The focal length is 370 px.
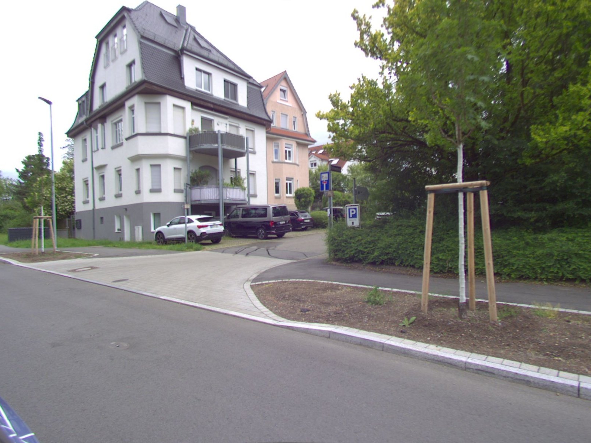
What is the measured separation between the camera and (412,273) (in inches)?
361

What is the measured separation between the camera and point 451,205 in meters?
10.7

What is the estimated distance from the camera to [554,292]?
6.53 metres

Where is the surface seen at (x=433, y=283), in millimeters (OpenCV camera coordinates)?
(2809, 1235, 7596)

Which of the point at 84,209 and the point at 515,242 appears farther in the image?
the point at 84,209

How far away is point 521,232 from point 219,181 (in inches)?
779

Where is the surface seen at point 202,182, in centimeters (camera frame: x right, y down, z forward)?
(-608, -249, 2385)

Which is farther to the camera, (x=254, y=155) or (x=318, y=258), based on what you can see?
(x=254, y=155)

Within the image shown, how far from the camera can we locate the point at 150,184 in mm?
22356

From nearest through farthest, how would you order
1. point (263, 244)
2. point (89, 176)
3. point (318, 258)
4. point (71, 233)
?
point (318, 258), point (263, 244), point (89, 176), point (71, 233)

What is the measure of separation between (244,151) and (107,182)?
10.5m

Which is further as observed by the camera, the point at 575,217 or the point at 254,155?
the point at 254,155

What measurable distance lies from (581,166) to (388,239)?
449 centimetres

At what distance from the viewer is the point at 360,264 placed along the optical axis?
1041cm

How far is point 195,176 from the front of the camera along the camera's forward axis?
23263 millimetres

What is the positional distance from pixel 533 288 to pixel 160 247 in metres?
15.7

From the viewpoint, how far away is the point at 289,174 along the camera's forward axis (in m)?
36.8

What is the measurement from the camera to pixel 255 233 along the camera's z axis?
21279 millimetres

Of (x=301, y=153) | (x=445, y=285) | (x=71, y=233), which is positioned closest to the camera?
(x=445, y=285)

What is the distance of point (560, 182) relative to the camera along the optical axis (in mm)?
7766

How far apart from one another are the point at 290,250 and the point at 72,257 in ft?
31.2

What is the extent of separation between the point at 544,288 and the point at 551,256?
3.79 feet

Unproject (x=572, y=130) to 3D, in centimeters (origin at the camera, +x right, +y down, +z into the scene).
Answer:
(495, -158, 667)
